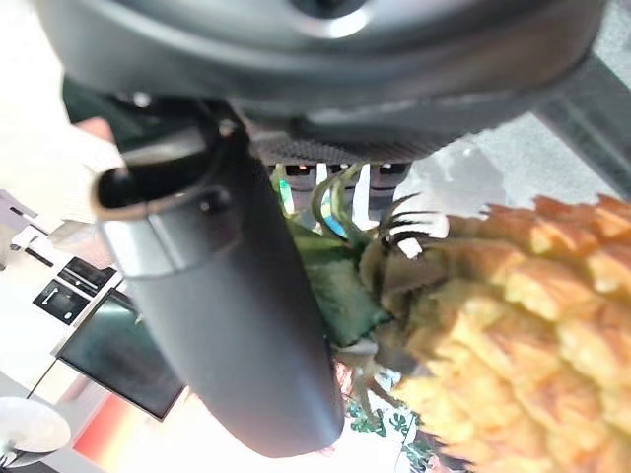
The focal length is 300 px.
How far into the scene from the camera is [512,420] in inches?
3.41

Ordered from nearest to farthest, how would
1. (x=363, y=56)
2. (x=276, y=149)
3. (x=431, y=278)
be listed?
(x=363, y=56) → (x=276, y=149) → (x=431, y=278)

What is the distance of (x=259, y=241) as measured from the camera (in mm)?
62

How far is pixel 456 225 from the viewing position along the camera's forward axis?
0.101 metres

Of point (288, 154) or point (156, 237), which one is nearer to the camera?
point (156, 237)

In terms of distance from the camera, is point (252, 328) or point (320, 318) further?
point (320, 318)

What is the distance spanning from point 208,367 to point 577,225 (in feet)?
0.366

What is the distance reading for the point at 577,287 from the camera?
3.29 inches

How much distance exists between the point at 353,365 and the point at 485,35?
0.091 m

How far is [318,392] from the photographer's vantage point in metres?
0.083

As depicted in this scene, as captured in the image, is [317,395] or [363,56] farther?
[317,395]

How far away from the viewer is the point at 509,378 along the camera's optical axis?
0.085 m

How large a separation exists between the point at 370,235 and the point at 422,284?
0.027m

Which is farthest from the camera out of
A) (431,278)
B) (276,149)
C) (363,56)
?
(431,278)

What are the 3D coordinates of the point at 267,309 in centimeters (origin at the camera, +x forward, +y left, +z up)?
(6.6, 1.0, -1.4)

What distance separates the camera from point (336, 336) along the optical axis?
9.6 centimetres

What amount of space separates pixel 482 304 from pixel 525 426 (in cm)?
3.7

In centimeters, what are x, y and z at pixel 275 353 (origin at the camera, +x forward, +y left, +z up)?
(6.9, 0.8, -2.5)

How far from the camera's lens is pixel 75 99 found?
0.162 ft

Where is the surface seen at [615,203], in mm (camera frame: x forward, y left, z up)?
(88, -93, 13)

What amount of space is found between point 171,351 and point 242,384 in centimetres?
1.8

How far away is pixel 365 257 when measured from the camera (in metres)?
0.102
